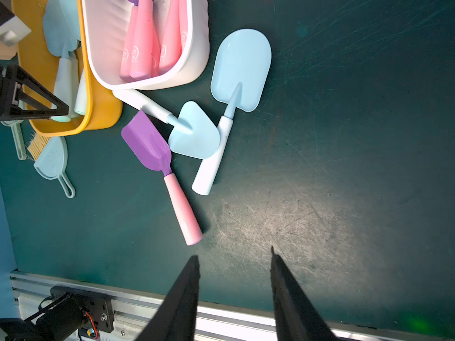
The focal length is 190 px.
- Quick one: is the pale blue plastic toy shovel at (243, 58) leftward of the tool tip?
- No.
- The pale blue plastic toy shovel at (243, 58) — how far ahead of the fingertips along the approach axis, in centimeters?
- 20.2 cm.
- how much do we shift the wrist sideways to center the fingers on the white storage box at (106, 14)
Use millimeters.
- Left: 178 mm.
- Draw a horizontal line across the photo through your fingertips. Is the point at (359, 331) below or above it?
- Below.
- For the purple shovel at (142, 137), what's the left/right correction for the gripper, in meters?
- Left: 0.139 m.
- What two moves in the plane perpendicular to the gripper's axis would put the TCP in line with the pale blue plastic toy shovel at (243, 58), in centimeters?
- Right: 1.3 cm, up: 8.9 cm.
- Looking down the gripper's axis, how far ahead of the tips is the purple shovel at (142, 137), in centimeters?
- 22.0 cm.
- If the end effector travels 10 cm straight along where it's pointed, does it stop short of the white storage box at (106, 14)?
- Yes.
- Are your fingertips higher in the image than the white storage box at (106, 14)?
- No.
